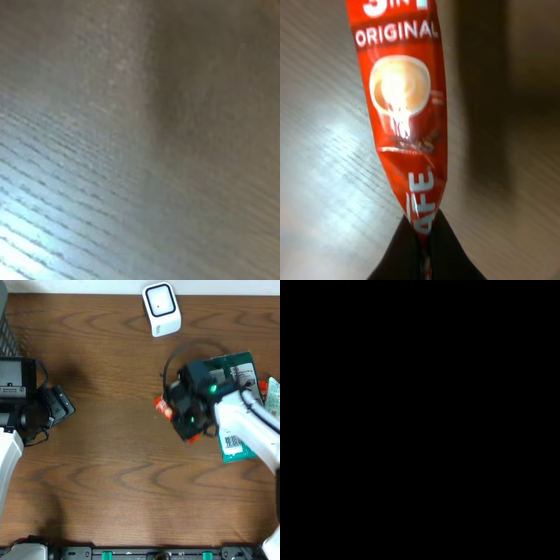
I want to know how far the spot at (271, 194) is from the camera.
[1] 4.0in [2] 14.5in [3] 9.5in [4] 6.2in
[3]
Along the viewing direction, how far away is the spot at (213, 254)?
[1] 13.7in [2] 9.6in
[2]
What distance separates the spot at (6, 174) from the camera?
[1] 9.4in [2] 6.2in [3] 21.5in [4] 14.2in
[1]
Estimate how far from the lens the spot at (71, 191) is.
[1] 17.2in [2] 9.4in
[2]
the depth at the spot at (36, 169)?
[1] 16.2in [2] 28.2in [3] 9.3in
[3]
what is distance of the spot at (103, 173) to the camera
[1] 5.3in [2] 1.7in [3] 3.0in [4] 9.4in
[4]
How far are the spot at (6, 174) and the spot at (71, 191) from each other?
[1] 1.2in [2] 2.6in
[1]
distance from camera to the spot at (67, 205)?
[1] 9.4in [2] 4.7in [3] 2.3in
[1]
